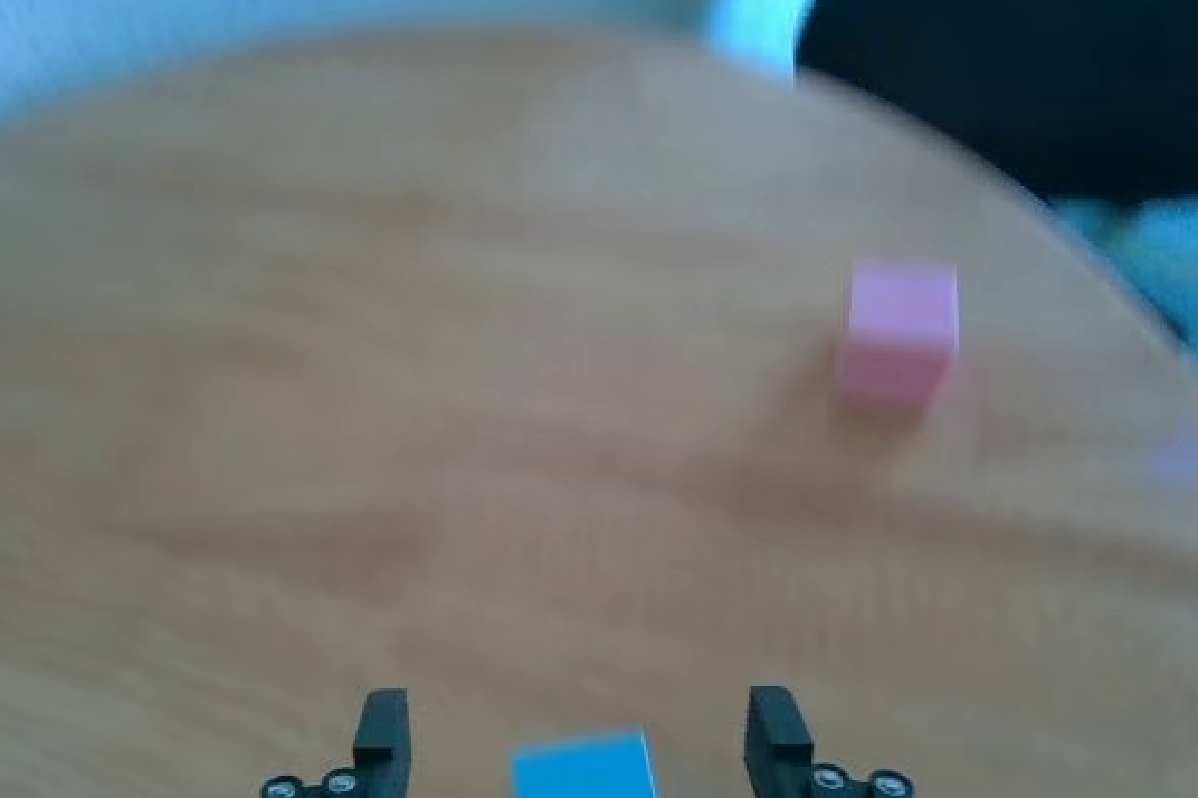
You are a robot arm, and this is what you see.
How long is the pink block? [cm] No need to be exact. Tell me briefly.

It's 5 cm long.

Could a parallel gripper set to 5 cm close around the pink block? (Y/N)

Y

distance from camera to the pink block? [cm] No need to be exact. Tell me briefly.

The pink block sits about 25 cm away.

